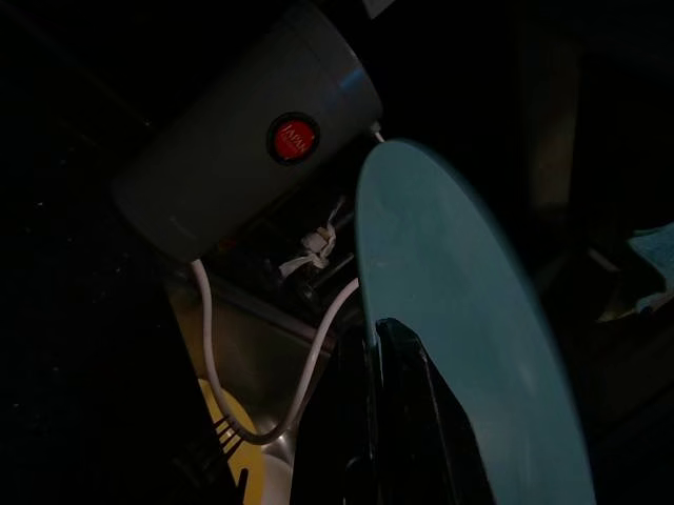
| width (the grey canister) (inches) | 4.4 |
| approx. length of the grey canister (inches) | 9.2 |
